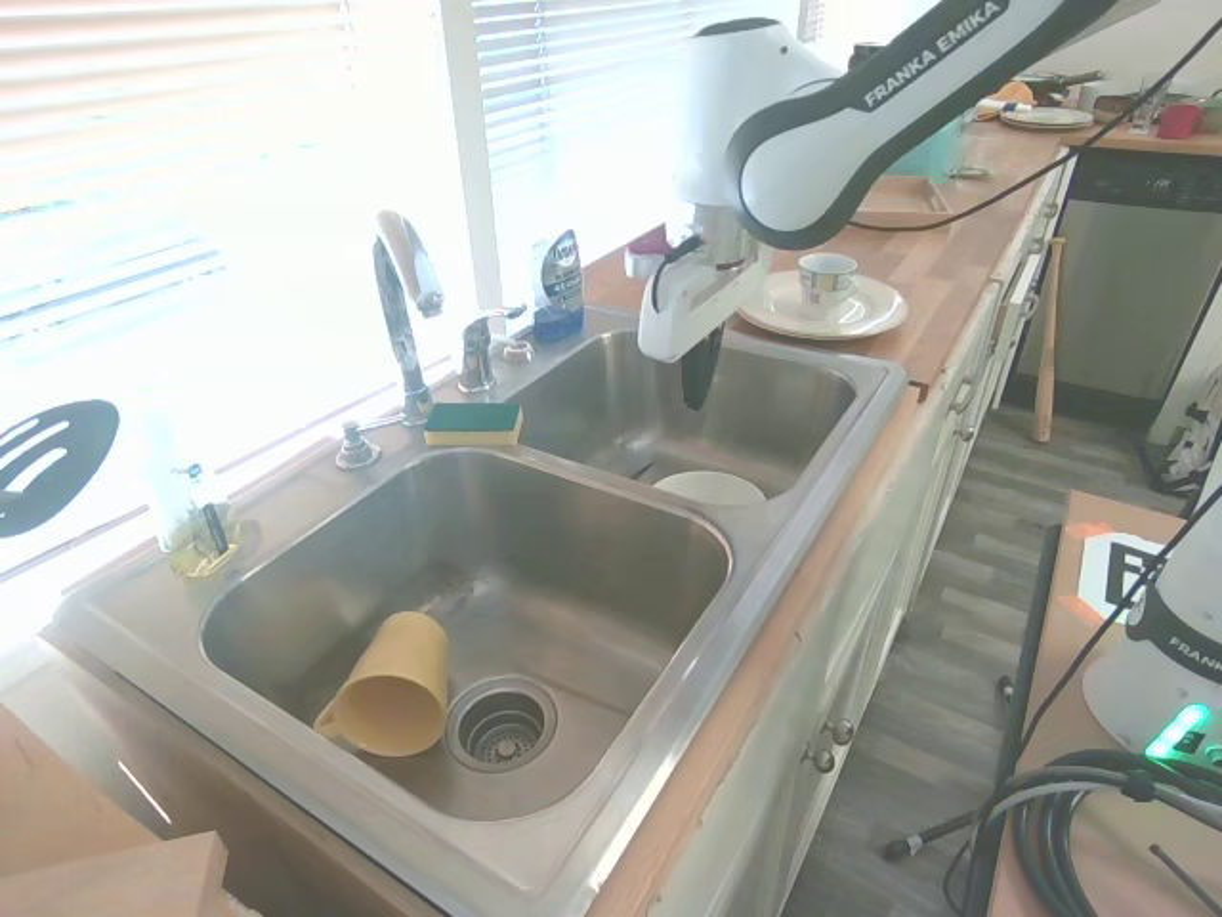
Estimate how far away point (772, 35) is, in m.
0.559
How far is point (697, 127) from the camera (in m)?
0.594
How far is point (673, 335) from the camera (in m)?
0.644
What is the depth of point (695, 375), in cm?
75.4
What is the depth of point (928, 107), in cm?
46.0
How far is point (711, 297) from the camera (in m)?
0.682
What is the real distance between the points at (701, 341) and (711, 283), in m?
0.061
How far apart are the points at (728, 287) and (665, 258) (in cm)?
11.1
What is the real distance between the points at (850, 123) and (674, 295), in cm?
19.5
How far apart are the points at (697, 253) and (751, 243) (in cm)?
4.8
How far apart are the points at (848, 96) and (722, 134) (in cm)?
13.5
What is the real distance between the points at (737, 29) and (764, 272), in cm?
25.5
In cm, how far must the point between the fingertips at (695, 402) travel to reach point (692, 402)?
1.0
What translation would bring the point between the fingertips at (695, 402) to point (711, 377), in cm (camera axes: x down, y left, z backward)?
-2.4, -1.3, 2.0
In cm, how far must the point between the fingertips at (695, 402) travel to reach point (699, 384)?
3.5
